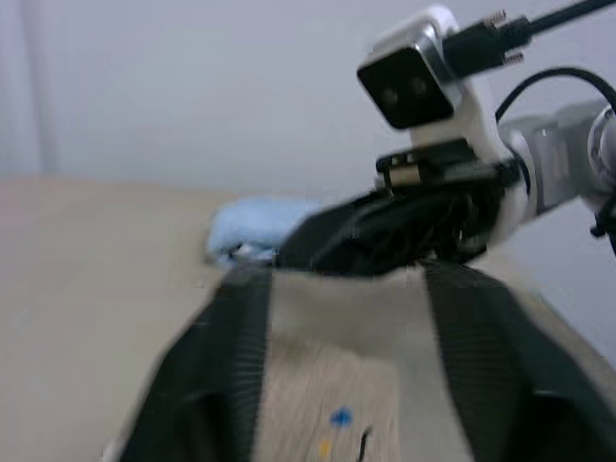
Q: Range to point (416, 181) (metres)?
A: 0.185 m
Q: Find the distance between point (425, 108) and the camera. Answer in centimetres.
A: 19.2 cm
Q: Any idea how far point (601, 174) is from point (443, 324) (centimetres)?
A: 20.8 cm
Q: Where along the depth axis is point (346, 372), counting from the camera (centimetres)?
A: 25.7 cm
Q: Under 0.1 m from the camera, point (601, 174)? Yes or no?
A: no
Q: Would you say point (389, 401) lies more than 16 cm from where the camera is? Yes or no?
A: yes
